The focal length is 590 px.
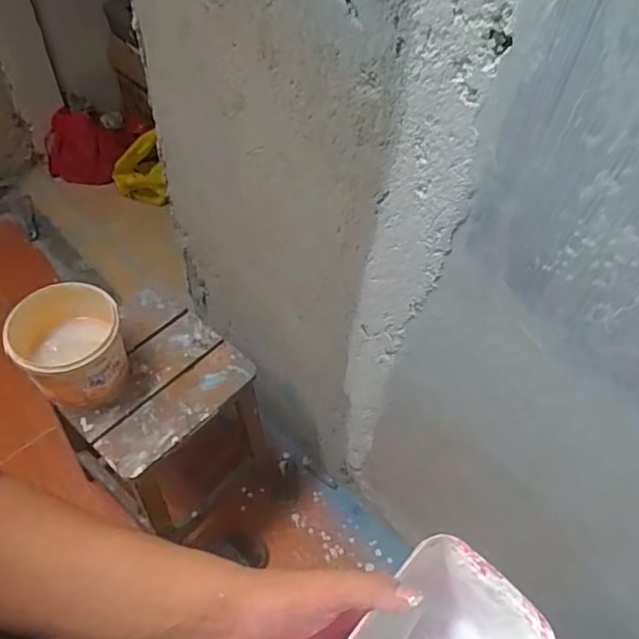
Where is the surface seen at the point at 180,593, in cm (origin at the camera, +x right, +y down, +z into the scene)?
(-8.6, 17.1, 38.1)

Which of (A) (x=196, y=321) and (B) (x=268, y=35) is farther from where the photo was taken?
(A) (x=196, y=321)

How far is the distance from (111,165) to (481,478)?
159.8cm

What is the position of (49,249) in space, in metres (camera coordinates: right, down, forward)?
(-0.837, -0.219, 1.863)

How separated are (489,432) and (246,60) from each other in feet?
2.057

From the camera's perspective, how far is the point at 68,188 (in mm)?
1868

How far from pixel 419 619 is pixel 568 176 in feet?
1.311

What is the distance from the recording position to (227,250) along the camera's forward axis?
125.9 centimetres

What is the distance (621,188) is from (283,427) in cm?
112.5

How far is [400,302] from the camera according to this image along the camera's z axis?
0.860 metres

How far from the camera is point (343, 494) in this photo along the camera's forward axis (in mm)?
1485

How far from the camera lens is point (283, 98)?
79.4 cm

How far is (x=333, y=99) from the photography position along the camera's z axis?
0.721 metres

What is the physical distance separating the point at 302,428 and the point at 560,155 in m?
1.051

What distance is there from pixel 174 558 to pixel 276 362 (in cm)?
96.5

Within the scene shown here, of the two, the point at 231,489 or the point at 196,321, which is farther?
the point at 231,489

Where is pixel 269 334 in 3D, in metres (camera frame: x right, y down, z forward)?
(-0.110, 0.032, 1.322)

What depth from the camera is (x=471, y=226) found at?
66.9cm

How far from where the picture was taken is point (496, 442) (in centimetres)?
83.4

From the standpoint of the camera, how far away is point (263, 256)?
1.177 meters

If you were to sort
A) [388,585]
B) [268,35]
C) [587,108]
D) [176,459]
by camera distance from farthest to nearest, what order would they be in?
[176,459] > [268,35] > [587,108] > [388,585]

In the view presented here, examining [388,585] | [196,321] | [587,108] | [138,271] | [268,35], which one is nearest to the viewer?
[388,585]

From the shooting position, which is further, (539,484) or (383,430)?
(383,430)
